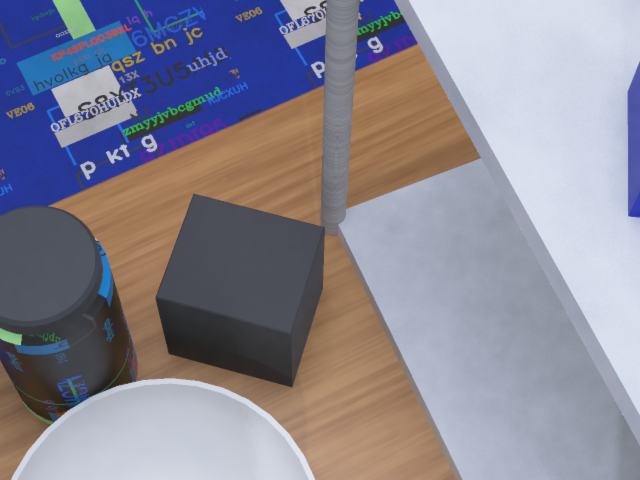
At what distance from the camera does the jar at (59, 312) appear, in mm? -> Roughly 641 millimetres from the viewpoint.
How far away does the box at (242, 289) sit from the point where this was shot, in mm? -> 722 millimetres, roughly.
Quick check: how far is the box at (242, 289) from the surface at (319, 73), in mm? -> ~913 millimetres
